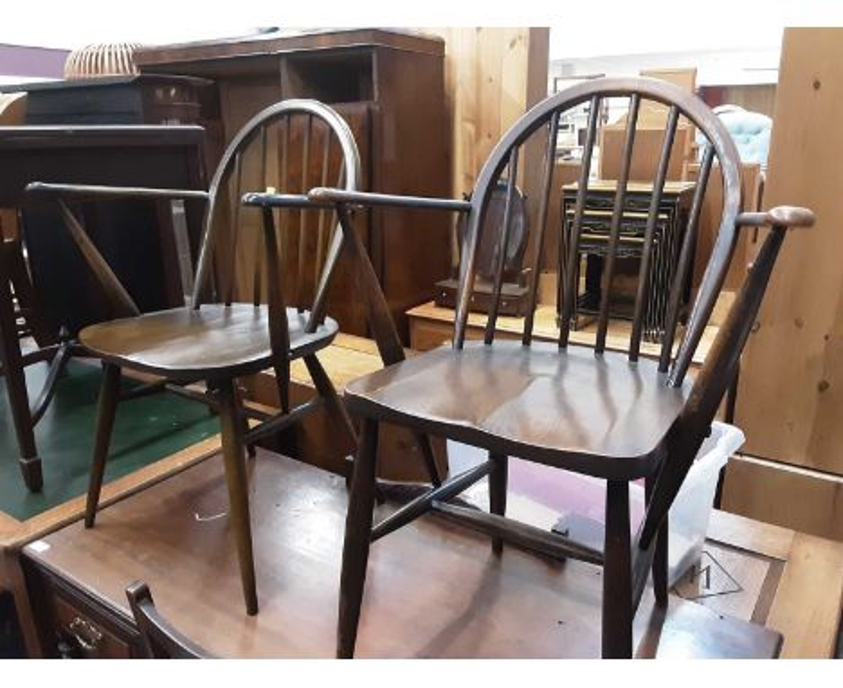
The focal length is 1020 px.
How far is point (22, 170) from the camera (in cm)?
174.1
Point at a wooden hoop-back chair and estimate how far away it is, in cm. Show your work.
Pixel: (570, 377)
Opposite edges: (348, 652), (699, 101)
Apparent span = √((699 − 348)² + (652 − 101)²) = 653 px
True span ≈ 80.7 cm
Distance from the camera = focal length × true span / apparent span = 1020 × 80.7 / 653 = 126.1 cm
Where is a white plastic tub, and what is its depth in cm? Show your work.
Pixel: (589, 497)
Opposite edges: (463, 494), (712, 501)
Apparent span = √((712 − 463)² + (501 − 494)²) = 249 px
True span ≈ 42.0 cm
Distance from the camera = focal length × true span / apparent span = 1020 × 42.0 / 249 = 172.0 cm
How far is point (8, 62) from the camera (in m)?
3.37
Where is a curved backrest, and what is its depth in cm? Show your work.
Pixel: (649, 233)
Opposite edges: (580, 85), (674, 384)
Apparent span = √((674 − 580)² + (384 − 85)²) = 313 px
True span ≈ 44.5 cm
Distance from the camera = focal length × true span / apparent span = 1020 × 44.5 / 313 = 145.0 cm
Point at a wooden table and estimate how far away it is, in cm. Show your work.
Pixel: (310, 582)
Opposite edges: (22, 553), (807, 611)
Apparent span = √((807 − 22)² + (611 − 553)²) = 787 px
True span ≈ 118.4 cm
Distance from the camera = focal length × true span / apparent span = 1020 × 118.4 / 787 = 153.5 cm
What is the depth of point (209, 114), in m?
2.98
